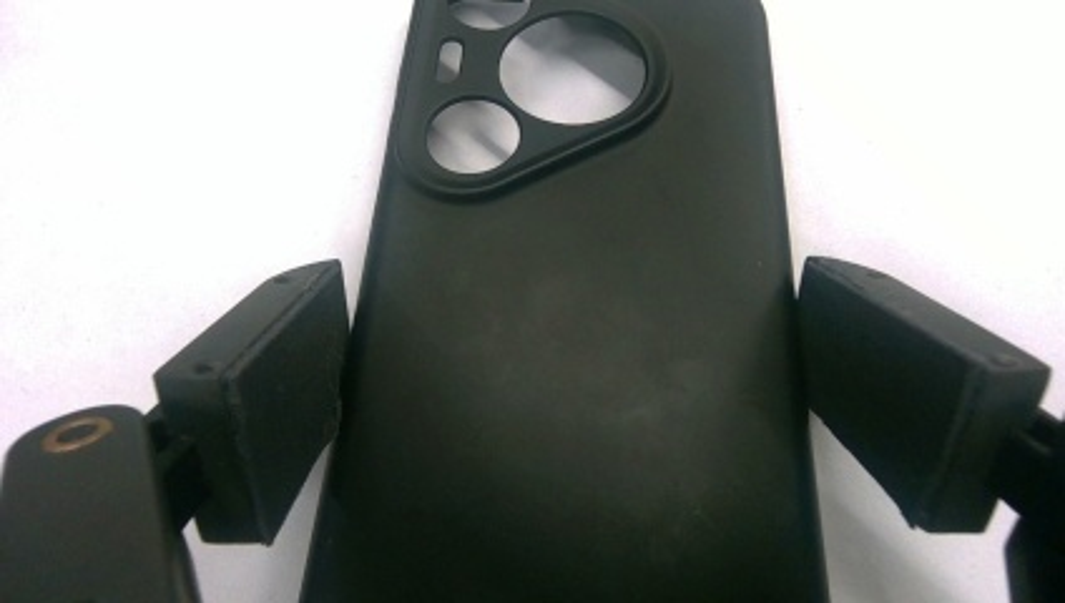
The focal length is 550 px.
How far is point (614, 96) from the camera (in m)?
0.11
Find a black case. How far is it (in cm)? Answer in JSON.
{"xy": [571, 466], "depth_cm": 7.9}
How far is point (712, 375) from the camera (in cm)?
8.3
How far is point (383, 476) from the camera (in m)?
0.08
